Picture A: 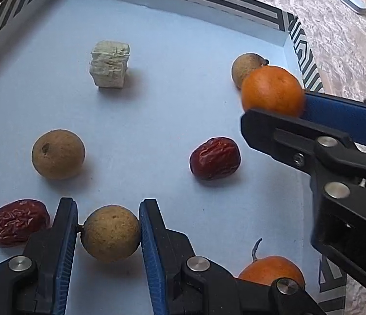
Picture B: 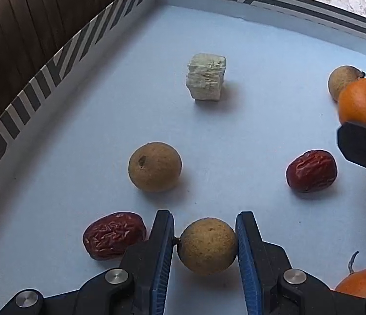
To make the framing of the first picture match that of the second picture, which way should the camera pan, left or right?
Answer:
left
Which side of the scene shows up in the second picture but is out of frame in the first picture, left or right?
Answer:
left
